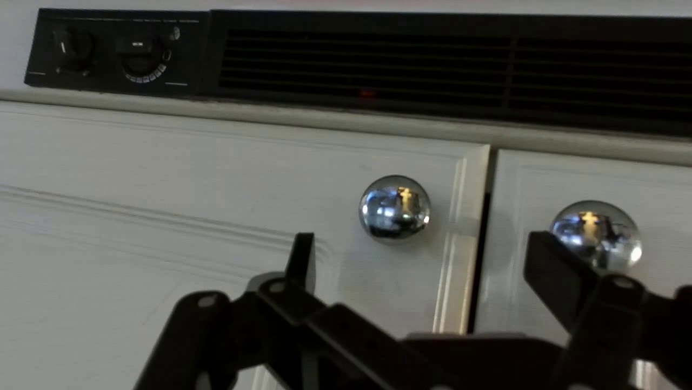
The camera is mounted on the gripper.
From the viewpoint of this photo, the surface at (573, 374) is 7.3 centimeters away.
Taking depth into account, the surface at (573, 374) and the surface at (385, 157) are 14.1 centimeters apart.
As the crow flies, the surface at (572, 197) to the surface at (270, 123) is 15.9 centimeters.
The surface at (483, 129) appears at a camera distance of 19.1 centimeters.
